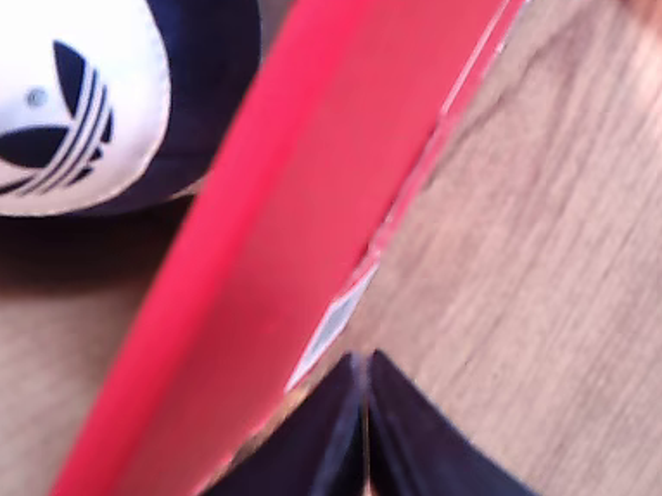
how far away is the tabletop at [636, 267] from the camera in this shot
Round it. ~17 centimeters.
Tell me how far into the scene the surface at [329, 42] sits, measured from the camera. Round it. ~6 centimeters.
Please identify which of the surface at [66, 25] and the surface at [541, 368] is nearest the camera. The surface at [66, 25].
Distance of the surface at [512, 184] from the lens? Round it. ~17 centimeters.
The tabletop at [636, 267] and the surface at [66, 25]: distance? Round it. ~12 centimeters.
How far back from the lens is the surface at [597, 341]? Round it. ~17 centimeters.
